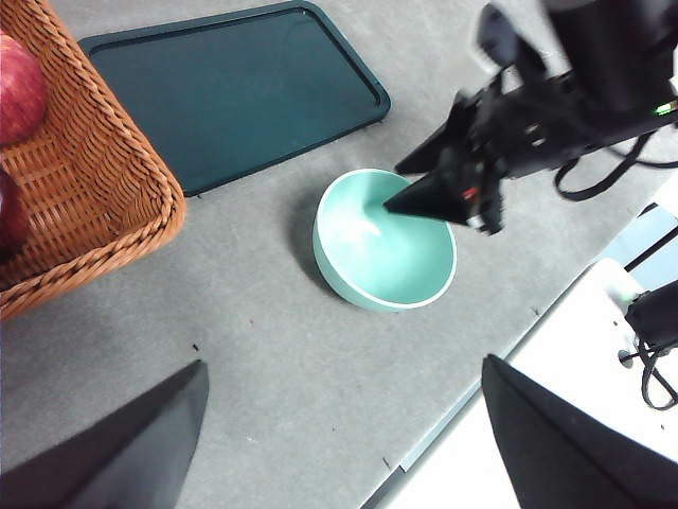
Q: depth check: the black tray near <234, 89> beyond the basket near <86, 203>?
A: Yes
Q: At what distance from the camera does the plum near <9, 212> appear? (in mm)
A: 260
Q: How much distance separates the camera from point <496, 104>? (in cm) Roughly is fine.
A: 33
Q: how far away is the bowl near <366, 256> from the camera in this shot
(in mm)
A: 424
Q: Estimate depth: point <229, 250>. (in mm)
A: 373
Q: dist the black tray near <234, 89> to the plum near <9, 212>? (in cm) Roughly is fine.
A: 24
